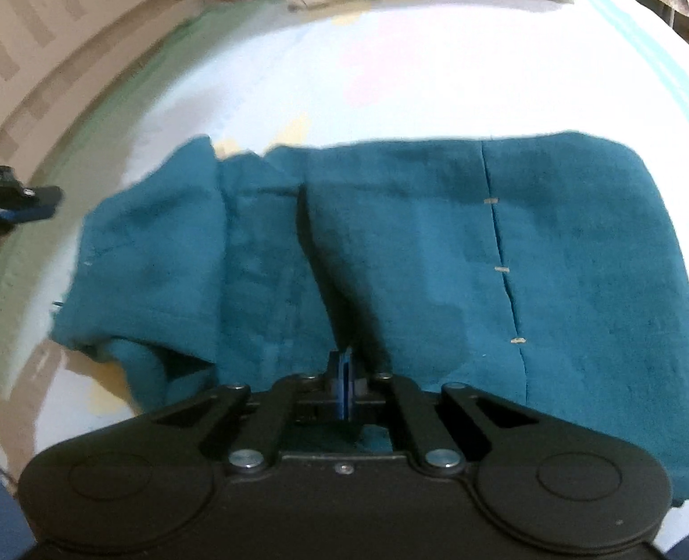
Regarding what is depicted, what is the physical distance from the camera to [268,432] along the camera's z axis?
2.63 inches

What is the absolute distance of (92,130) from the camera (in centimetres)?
50.2

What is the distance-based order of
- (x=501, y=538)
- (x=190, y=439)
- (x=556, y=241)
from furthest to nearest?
(x=556, y=241)
(x=190, y=439)
(x=501, y=538)

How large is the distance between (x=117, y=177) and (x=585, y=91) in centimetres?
47.0

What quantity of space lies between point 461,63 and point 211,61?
0.424 metres

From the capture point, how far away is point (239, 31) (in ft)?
1.749

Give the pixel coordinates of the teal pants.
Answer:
(432, 268)

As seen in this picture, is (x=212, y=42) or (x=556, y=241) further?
(x=212, y=42)

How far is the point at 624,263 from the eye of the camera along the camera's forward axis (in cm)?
11.5

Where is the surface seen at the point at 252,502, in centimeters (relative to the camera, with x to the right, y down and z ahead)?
(-1.5, 3.7, 4.5)

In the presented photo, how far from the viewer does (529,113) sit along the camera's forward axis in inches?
7.52

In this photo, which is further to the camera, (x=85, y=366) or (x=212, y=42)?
(x=212, y=42)

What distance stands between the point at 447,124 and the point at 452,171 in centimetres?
6.6

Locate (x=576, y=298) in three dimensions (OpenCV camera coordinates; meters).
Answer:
(0.101, 0.007, 0.121)

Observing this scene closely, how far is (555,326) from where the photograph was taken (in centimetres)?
12.0

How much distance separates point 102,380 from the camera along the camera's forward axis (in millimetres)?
185

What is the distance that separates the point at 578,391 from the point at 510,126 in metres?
0.170

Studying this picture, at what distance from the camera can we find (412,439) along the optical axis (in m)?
0.064
